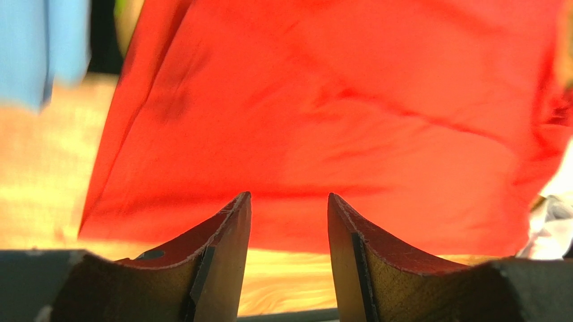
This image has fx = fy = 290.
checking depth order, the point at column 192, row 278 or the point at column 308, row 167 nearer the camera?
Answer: The point at column 192, row 278
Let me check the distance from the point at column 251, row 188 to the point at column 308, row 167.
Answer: Around 2.6 inches
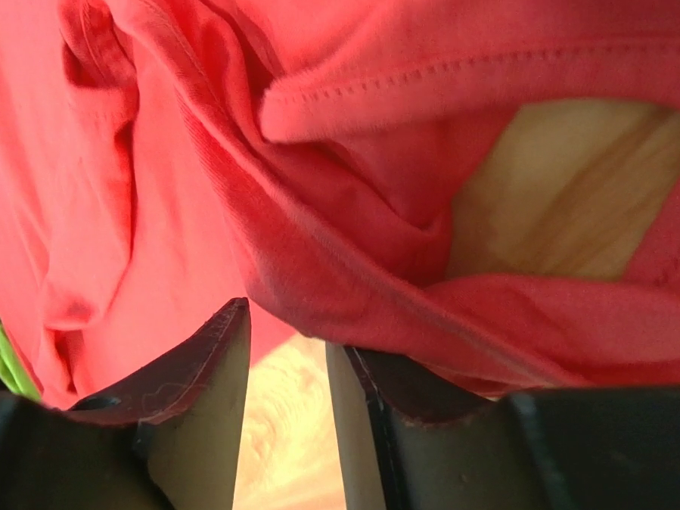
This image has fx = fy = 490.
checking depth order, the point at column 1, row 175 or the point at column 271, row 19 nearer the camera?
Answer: The point at column 271, row 19
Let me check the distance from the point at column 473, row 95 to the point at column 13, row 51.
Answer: Around 9.7 inches
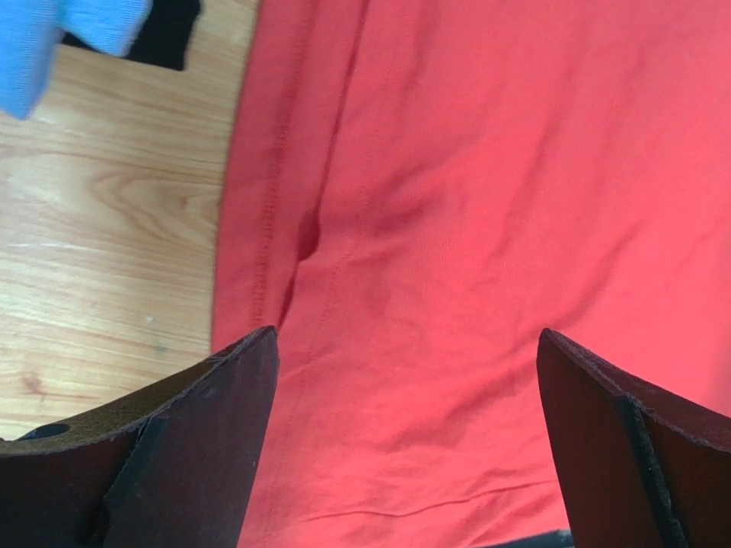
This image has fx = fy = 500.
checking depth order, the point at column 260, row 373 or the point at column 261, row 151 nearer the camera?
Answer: The point at column 260, row 373
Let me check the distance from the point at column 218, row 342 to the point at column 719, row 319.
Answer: Around 15.5 inches
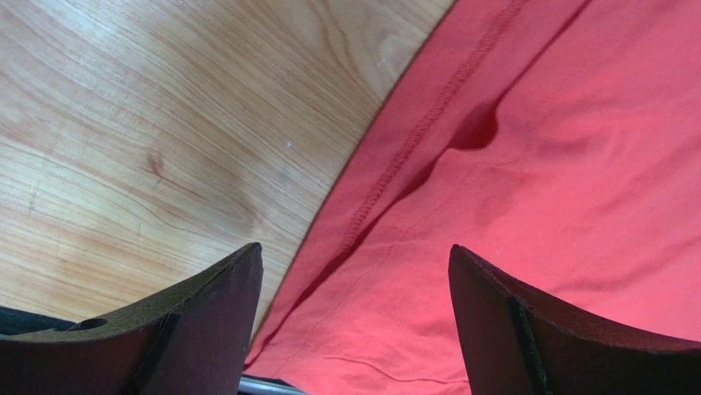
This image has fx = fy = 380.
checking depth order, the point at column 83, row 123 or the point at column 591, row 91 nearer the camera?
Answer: The point at column 83, row 123
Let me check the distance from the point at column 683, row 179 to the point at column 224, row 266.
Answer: Around 9.7 inches
